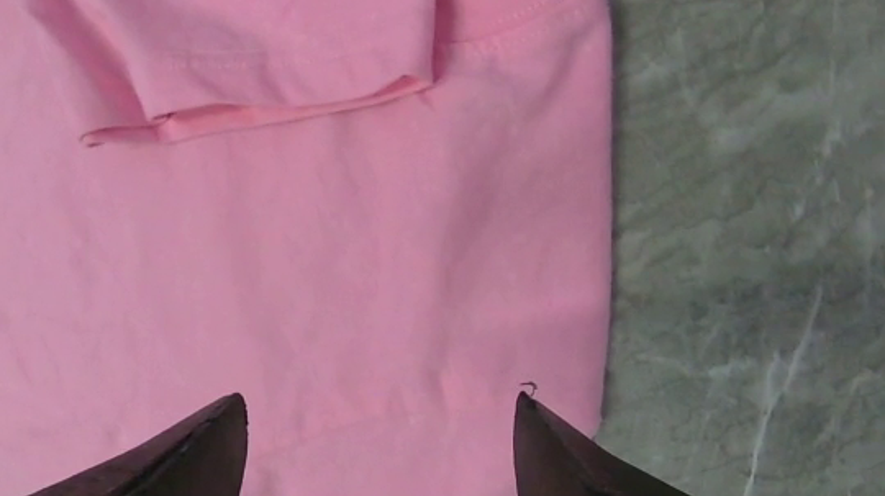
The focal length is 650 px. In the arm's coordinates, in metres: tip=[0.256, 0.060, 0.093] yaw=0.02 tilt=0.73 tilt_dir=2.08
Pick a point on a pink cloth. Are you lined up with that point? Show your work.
Pink cloth: at (363, 246)
Where the gripper would land if lowered straight down: (482, 333)
Error right in the picture: about -0.044 m
Error up in the picture: about 0.029 m
Picture right, in the arm's axes = (cos(yaw), sin(yaw)) = (cos(0.02), sin(0.02)) = (1.000, 0.020)
Picture up, in the arm's axes = (-sin(yaw), cos(yaw)) = (-0.020, 1.000)
Move = error right * picture right + error up * picture up = -0.044 * (1.000, 0.020) + 0.029 * (-0.020, 1.000) = (-0.045, 0.028) m
Goal = tip + move = (0.256, 0.060) + (-0.045, 0.028) = (0.211, 0.088) m
Distance to move = sqrt((-0.045)^2 + 0.028^2) = 0.053 m
Lined up (within 0.02 m)? 0.053 >= 0.02, so no
